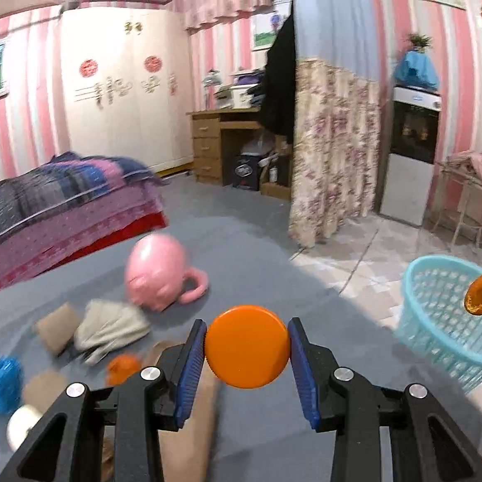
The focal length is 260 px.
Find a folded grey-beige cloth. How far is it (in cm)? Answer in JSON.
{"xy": [109, 328], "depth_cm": 24.8}
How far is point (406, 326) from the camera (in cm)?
31.6
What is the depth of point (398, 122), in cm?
136.2
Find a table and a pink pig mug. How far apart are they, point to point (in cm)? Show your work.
Table: pixel (263, 265), depth ≈ 37.8 cm
Pink pig mug: pixel (158, 273), depth ≈ 28.1 cm
Gap in the image plane ≈ 12.6 cm
Depth gap = 37.8 - 28.1 = 9.7 cm
Straight-line distance = √(gap in the image plane² + depth gap²) = √(12.6² + 9.7²) = 15.9 cm
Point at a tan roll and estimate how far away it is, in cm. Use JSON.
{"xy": [56, 328], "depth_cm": 23.0}
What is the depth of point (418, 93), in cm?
113.9
